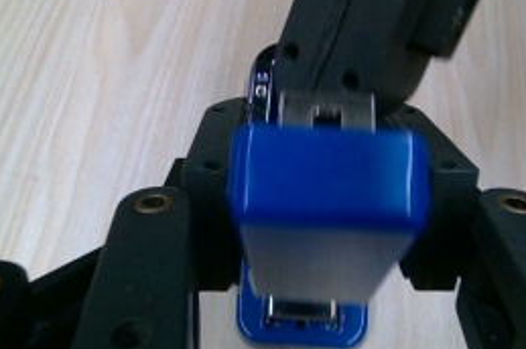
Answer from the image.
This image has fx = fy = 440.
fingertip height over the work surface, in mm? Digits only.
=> 78
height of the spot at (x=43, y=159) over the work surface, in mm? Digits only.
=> 0
